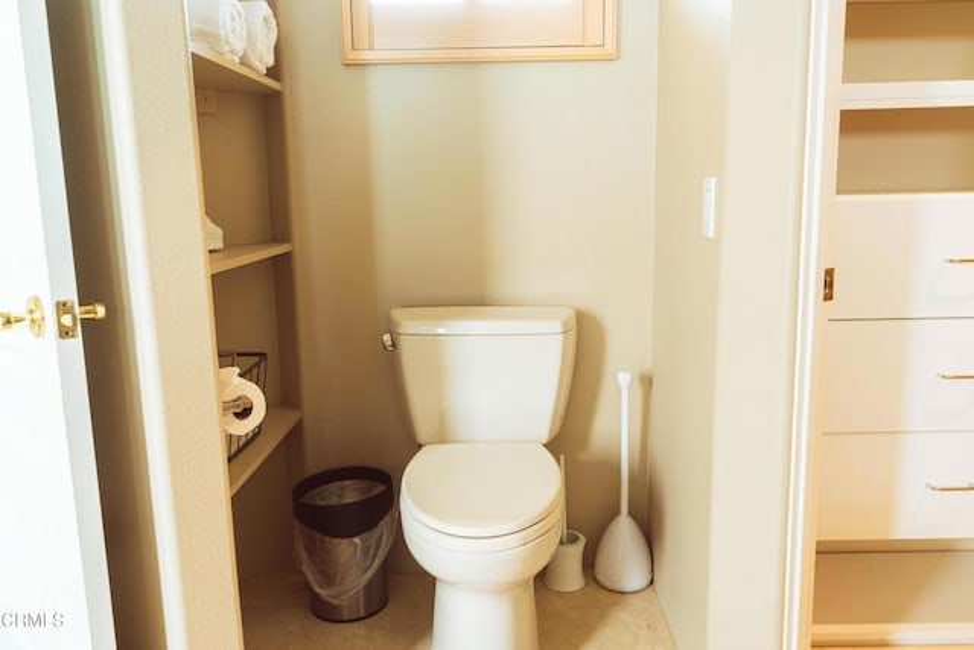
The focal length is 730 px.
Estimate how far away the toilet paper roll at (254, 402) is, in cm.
152.3
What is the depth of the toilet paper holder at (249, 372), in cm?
187.5
